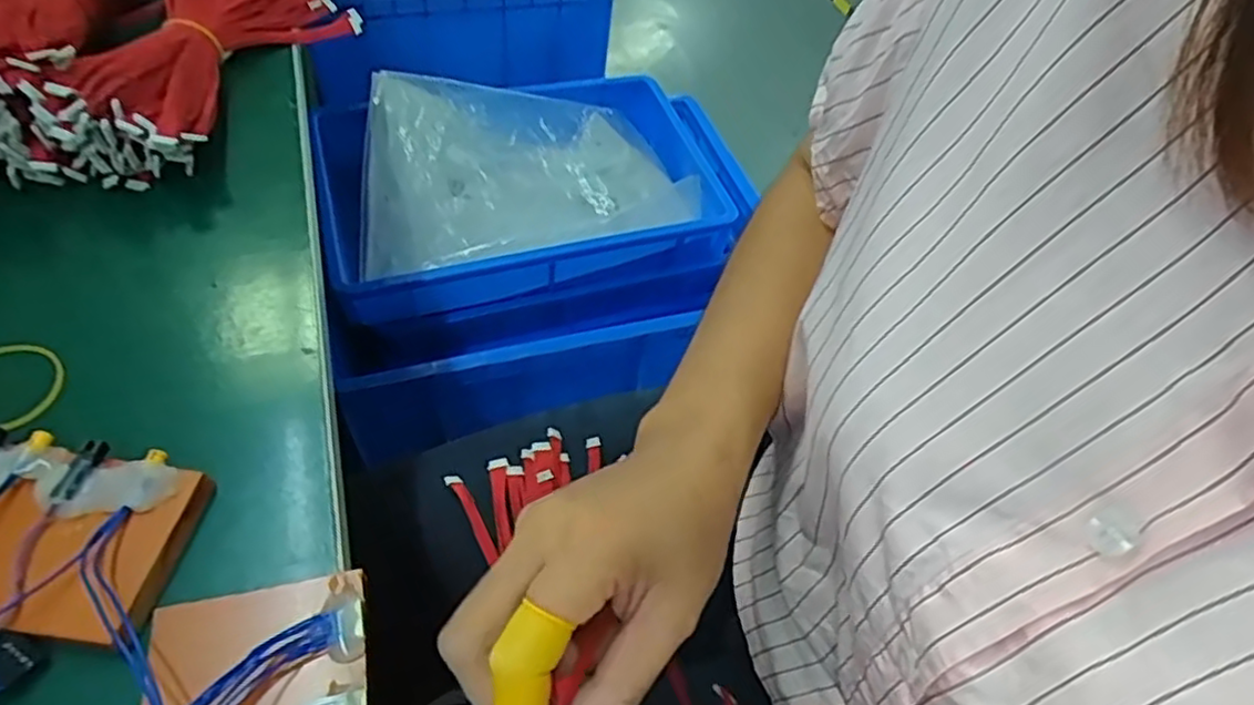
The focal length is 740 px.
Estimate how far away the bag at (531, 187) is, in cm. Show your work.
Endpoints: (362, 179), (698, 179)
Actual size ≈ 39.0 cm
Size in the image = 698 − 362 = 336 px
Depth = focal length × actual size / size in the image = 740 × 39.0 / 336 = 85.9 cm
